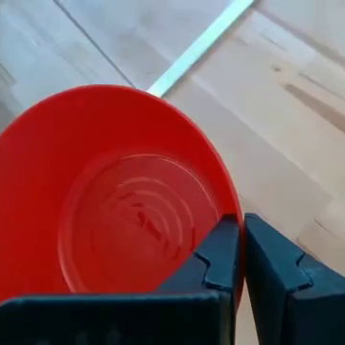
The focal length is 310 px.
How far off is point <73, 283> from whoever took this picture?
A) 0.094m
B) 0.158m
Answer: B) 0.158m
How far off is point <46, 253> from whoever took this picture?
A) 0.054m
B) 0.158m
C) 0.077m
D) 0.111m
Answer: B) 0.158m
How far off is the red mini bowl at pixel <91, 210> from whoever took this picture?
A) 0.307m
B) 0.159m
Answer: B) 0.159m
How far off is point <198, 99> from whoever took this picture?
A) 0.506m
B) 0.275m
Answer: B) 0.275m
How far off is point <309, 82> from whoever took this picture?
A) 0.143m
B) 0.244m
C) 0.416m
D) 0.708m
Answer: B) 0.244m
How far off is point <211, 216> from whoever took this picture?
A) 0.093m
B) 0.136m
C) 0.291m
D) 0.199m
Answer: B) 0.136m
